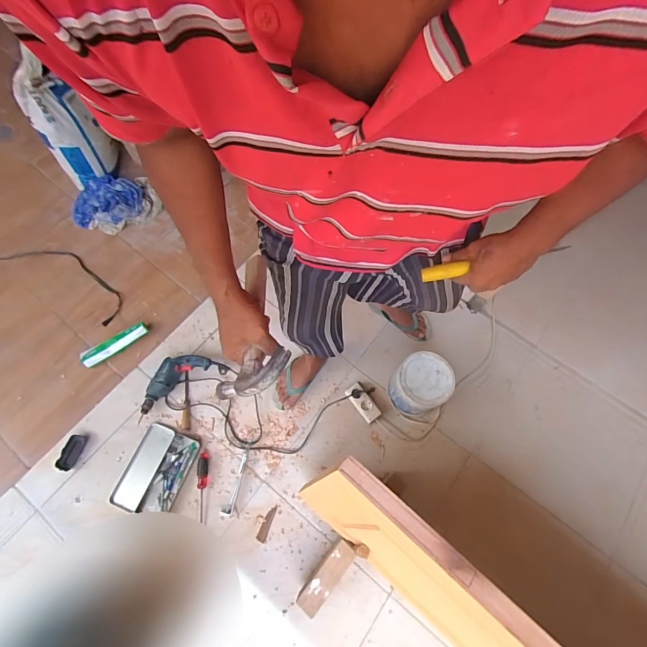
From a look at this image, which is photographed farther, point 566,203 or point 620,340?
point 620,340

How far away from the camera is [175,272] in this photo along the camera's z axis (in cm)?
147.4

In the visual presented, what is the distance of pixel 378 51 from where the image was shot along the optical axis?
201 mm

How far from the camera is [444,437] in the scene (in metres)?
1.23

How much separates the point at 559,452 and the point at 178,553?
1.33 m

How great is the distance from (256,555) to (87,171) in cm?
167.9

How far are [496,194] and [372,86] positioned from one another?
0.15m

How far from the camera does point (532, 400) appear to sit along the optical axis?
4.297ft

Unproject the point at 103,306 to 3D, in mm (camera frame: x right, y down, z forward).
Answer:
(-871, -67, 1407)

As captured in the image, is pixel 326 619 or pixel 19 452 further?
pixel 19 452

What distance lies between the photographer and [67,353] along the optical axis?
52.69 inches

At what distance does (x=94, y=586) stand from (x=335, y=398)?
2.941ft

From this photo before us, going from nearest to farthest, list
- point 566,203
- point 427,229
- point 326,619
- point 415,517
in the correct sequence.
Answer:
point 427,229 → point 566,203 → point 415,517 → point 326,619

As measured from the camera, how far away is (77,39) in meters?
0.23

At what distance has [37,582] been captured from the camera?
101.2 centimetres

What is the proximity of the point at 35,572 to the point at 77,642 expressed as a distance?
0.24 meters

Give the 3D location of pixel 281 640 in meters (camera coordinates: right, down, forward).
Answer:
(-0.120, 0.906, 1.014)

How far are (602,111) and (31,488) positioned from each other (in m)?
1.60

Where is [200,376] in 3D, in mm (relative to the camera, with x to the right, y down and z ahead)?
(-448, 194, 1294)

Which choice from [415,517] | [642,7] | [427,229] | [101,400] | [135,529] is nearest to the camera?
[642,7]

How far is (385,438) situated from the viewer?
1.22m

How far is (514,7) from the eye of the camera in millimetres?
154
